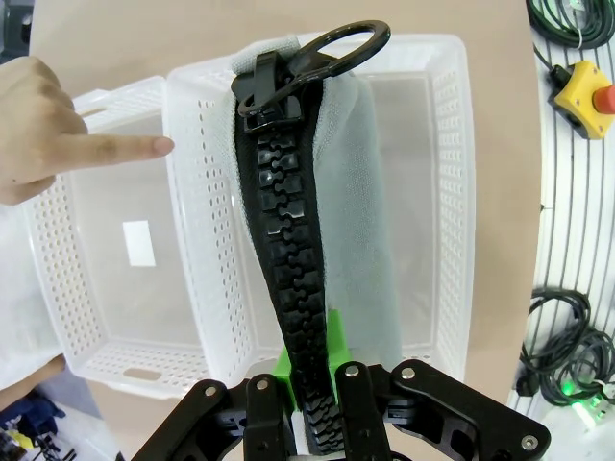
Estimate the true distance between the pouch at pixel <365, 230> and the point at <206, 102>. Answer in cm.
19.5 cm
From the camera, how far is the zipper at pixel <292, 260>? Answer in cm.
11.0 cm
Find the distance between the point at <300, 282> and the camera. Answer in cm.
11.2 cm
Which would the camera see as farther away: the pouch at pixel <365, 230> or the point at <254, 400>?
The pouch at pixel <365, 230>
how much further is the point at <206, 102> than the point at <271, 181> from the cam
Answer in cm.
16.9 cm
